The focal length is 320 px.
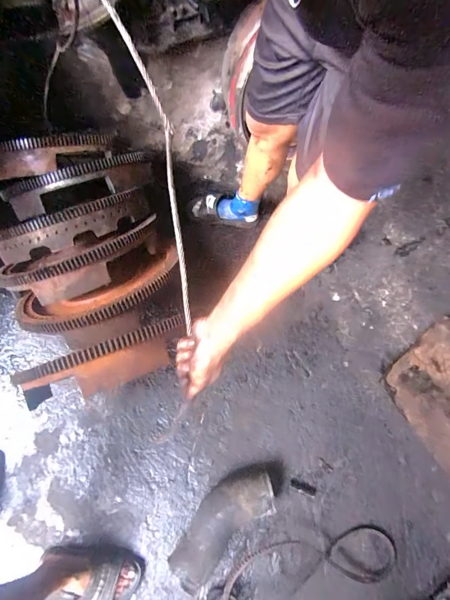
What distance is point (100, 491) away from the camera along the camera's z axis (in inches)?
40.22

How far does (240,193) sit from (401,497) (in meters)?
1.154

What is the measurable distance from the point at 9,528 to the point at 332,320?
1248mm

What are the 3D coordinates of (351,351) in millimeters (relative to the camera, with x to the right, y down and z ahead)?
(454, 181, 1194)

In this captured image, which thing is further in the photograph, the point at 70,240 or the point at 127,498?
the point at 127,498

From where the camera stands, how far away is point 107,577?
91.8 centimetres

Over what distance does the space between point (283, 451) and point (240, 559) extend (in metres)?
0.322

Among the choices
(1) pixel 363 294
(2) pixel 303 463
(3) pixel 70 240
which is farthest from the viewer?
(1) pixel 363 294

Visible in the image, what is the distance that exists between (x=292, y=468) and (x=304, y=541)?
0.196m

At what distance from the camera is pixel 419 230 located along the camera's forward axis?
136.8 centimetres

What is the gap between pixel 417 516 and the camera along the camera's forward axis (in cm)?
111.2

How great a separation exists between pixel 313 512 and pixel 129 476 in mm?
585

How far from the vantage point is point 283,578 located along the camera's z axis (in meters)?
1.000

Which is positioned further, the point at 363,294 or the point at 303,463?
the point at 363,294

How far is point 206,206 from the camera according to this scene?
121.1cm

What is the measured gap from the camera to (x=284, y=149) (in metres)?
0.871

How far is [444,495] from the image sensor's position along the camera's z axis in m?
1.138

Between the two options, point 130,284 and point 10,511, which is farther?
point 10,511

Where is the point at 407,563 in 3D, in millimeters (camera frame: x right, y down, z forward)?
(548, 791, 1044)

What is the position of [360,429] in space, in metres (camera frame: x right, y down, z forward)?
(0.458, 0.437, 1.148)

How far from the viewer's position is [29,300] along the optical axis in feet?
2.992

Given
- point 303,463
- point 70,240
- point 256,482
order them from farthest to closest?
point 303,463 → point 256,482 → point 70,240

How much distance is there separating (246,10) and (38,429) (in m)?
1.486
